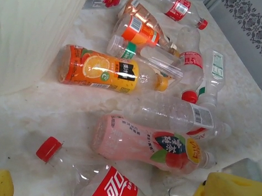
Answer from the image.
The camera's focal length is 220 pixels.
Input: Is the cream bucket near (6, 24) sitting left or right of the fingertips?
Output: left
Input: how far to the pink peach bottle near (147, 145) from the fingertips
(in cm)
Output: 22.3 cm
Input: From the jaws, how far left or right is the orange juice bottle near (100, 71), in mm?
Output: 13 mm left
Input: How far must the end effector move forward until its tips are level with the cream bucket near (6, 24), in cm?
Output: 13.4 cm
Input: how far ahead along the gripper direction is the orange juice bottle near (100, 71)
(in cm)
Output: 26.4 cm
